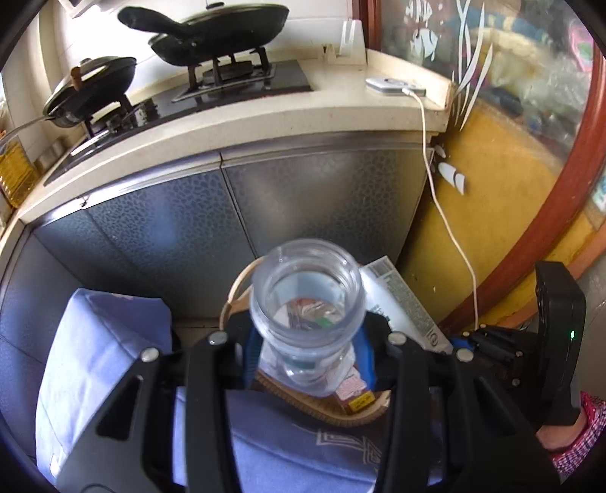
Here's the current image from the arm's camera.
From the carton seen at (401, 299) to the tan basket seen at (341, 411) it is 21.7 cm.
Measured from the camera, the carton seen at (401, 299) is 18.2 cm away.
The photo places the tan basket seen at (341, 411) at a depth of 26.8 cm.
Measured from the camera, pixel (193, 351) is 6.7 cm away.
The vector from pixel (214, 127) to pixel (267, 137) has a length of 7.7 cm.
Pixel (133, 133) lies at a distance from pixel (400, 134) of about 46.9 cm.
